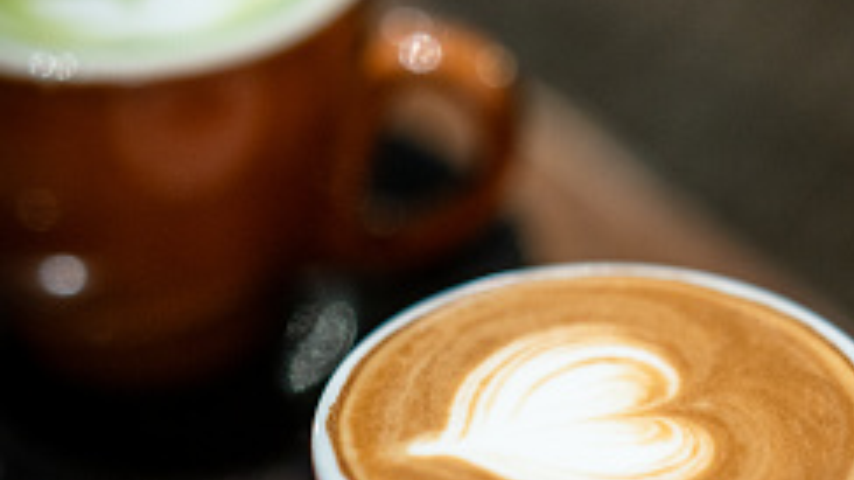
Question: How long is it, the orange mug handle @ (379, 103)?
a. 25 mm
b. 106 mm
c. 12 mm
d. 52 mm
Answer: d

